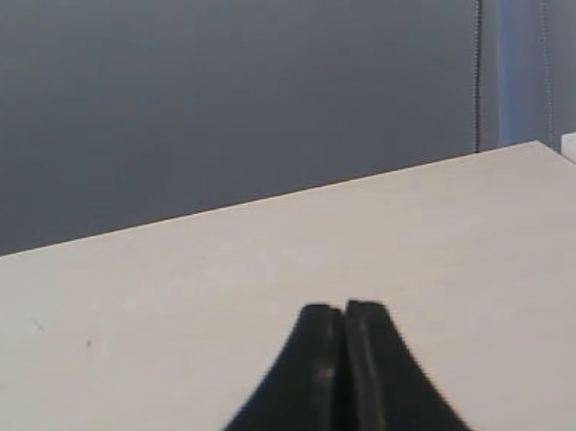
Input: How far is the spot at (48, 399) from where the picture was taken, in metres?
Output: 0.495m.
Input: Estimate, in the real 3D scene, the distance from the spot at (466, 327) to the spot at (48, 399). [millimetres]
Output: 272mm.
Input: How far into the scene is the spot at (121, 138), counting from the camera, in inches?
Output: 36.2in.
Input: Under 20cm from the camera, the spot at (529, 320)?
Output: No.
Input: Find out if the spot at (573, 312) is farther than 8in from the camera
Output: Yes.
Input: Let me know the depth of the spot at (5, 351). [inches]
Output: 21.7in.
